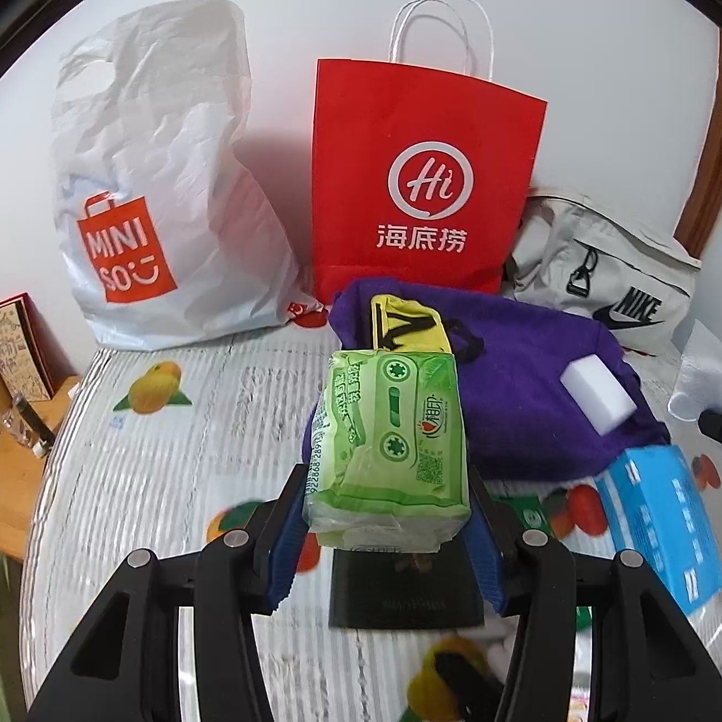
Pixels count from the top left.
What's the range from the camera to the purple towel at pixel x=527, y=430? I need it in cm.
29.1 centimetres
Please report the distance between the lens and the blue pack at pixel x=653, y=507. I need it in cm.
19.1 centimetres
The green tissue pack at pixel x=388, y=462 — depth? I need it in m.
0.101 metres
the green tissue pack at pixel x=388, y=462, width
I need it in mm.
49 millimetres
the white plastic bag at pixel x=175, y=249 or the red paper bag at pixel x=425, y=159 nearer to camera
the white plastic bag
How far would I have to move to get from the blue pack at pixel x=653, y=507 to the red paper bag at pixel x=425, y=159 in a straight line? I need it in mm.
362 millimetres
